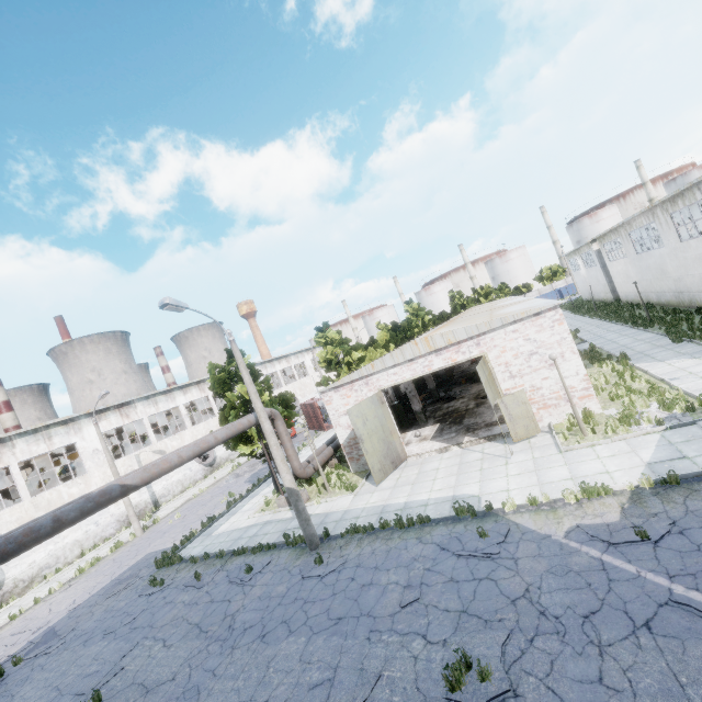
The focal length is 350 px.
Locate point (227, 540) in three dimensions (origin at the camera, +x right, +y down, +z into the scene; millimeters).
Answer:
(-6202, 9509, 17641)

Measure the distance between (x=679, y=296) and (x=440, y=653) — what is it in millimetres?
32064

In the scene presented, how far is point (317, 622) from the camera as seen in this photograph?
31.1 ft

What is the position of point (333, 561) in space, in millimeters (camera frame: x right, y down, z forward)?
(-584, 7214, 12055)

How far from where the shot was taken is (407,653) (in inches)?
296

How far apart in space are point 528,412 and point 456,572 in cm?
820

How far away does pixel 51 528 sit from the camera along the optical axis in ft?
30.7

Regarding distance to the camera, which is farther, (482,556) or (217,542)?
(217,542)

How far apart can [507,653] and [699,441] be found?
8.97 meters

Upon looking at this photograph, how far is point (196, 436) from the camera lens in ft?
121

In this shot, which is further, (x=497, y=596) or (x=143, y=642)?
(x=143, y=642)

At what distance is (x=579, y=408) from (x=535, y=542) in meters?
8.38

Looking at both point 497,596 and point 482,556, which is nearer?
point 497,596

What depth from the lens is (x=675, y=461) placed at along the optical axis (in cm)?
1012

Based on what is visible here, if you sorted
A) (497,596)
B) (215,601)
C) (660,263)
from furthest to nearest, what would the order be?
(660,263) > (215,601) > (497,596)

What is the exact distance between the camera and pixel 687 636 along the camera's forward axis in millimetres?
5781

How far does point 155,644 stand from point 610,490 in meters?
14.9

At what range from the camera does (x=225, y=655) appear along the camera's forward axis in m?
9.65

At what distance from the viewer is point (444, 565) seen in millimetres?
9688

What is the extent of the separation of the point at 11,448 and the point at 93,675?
2016 centimetres

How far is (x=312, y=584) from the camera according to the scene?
11266 mm

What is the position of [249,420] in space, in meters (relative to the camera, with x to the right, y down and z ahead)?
(-4.92, 3.38, 17.03)

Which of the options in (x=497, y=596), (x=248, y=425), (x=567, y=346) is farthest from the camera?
(x=248, y=425)
